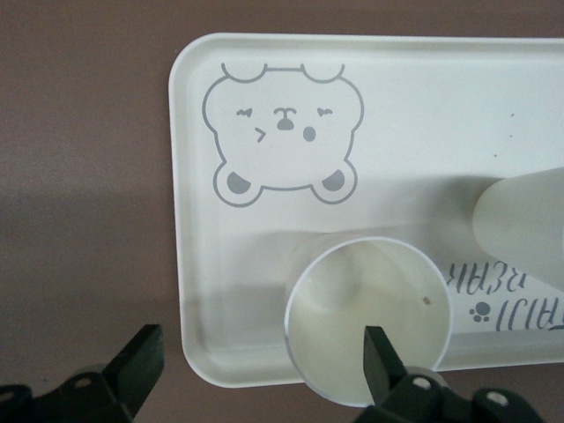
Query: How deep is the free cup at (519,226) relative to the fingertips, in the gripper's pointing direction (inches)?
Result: ~1.1in
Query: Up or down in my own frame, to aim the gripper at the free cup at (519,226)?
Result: up
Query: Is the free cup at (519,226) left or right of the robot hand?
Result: right
